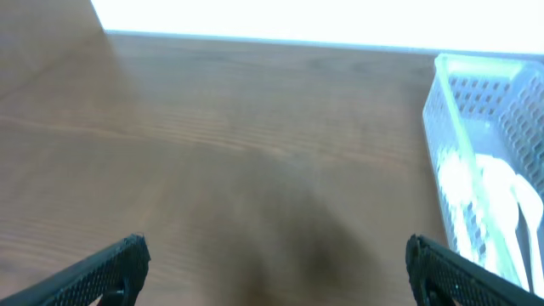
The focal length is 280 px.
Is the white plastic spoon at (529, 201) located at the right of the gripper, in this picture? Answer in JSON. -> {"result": true}
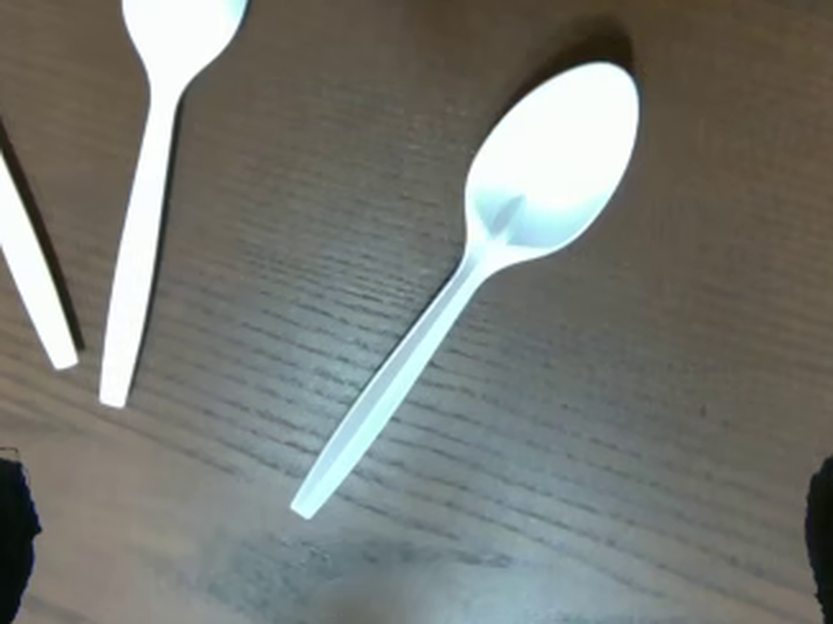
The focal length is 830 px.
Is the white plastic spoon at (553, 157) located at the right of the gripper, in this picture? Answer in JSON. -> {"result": true}
